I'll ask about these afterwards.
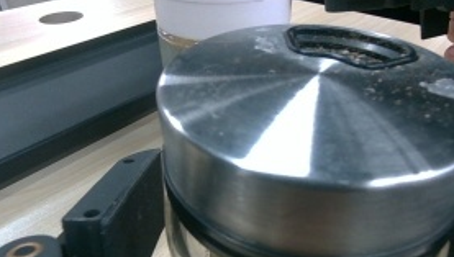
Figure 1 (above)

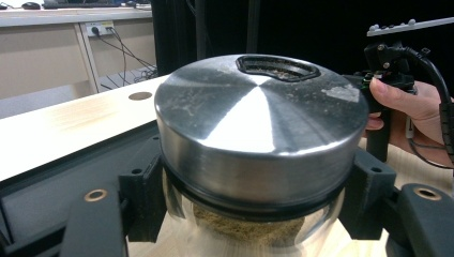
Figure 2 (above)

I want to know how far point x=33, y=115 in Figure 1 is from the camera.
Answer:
8.6 inches.
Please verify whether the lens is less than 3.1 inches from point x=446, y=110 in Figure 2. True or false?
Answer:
false
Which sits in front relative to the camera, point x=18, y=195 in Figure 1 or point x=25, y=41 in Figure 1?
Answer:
That's point x=18, y=195 in Figure 1.
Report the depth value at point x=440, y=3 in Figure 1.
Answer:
The camera is 7.2 inches from point x=440, y=3 in Figure 1.
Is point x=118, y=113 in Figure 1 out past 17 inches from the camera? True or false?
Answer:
false
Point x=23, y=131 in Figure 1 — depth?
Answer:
Looks like 8.1 inches.
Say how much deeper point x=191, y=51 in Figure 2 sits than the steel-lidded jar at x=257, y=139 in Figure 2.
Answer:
55.0 inches more distance.
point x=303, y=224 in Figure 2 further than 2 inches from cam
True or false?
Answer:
true
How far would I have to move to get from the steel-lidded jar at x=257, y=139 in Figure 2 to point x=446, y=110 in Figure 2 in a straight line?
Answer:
My estimate is 8.9 inches.
